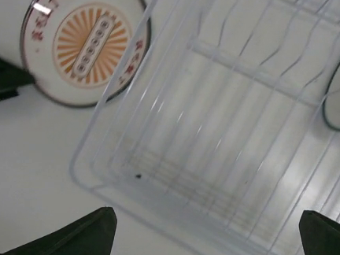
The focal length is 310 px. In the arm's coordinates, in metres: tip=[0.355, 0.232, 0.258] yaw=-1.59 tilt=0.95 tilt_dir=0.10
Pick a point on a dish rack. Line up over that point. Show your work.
Dish rack: pixel (213, 153)
Where the gripper would land: (239, 206)
Error right in the image ≈ -0.032 m
Error up in the image ≈ 0.069 m
Image right, in the arm's axes = (cos(yaw), sin(yaw)) = (cos(-1.59), sin(-1.59)) = (-0.019, -1.000)
Image up, in the arm's axes = (-sin(yaw), cos(yaw)) = (1.000, -0.019)
Move = error right × image right + error up × image up = -0.032 × (-0.019, -1.000) + 0.069 × (1.000, -0.019) = (0.070, 0.031) m
New position = tip + move = (0.355, 0.232) + (0.070, 0.031) = (0.425, 0.263) m
Distance to move = √(0.070² + 0.031²) = 0.077 m
Lined up before moving (within 0.02 m)? 0.077 ≥ 0.02, so no
